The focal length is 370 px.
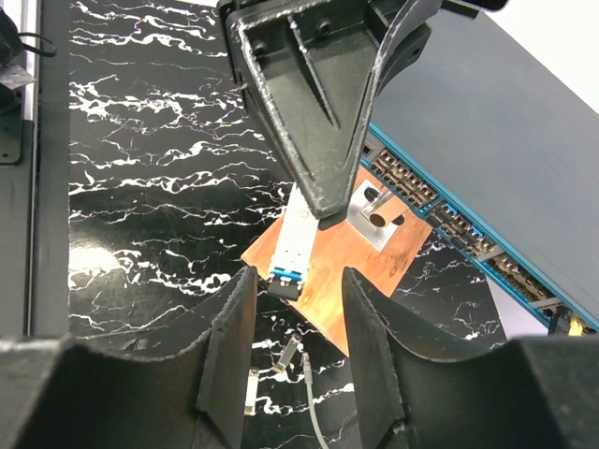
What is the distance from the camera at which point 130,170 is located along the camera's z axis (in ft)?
1.75

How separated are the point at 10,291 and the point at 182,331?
1.538ft

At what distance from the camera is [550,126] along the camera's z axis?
39.6 cm

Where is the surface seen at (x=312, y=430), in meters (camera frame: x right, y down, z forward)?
(0.012, 0.277, 0.498)

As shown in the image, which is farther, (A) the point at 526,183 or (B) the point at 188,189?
(B) the point at 188,189

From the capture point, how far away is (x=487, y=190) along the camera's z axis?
0.32m

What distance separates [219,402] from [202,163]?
53.5 cm

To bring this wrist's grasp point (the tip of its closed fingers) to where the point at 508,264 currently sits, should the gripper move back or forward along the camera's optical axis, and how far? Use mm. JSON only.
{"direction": "forward", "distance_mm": 157}

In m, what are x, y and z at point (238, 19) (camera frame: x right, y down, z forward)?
(-0.025, -0.080, 0.139)

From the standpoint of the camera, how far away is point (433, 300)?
0.65 metres

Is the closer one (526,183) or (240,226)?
(526,183)

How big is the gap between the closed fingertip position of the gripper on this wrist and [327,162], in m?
0.05

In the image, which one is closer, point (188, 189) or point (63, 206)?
point (63, 206)

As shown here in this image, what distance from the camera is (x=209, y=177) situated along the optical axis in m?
0.57

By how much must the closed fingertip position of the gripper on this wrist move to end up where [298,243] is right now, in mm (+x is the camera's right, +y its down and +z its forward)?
(0, -14, -13)

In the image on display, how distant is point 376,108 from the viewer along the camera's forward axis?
1.001 feet

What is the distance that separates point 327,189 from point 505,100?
0.34 metres

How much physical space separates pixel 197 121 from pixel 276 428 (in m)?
0.48

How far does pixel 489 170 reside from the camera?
0.33 meters

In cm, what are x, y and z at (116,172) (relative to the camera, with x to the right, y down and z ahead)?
(-26.8, -8.0, 52.3)

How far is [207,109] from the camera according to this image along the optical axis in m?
0.62

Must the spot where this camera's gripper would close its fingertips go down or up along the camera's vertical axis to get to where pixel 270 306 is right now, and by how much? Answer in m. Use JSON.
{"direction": "down", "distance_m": 0.095}

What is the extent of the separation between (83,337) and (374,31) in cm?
46.3

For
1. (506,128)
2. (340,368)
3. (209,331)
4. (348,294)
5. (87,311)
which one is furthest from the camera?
(340,368)

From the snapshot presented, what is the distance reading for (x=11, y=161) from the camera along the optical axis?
47.0cm

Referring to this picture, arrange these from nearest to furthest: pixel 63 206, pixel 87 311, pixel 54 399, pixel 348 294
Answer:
pixel 54 399 → pixel 348 294 → pixel 87 311 → pixel 63 206

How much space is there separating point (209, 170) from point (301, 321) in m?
0.27
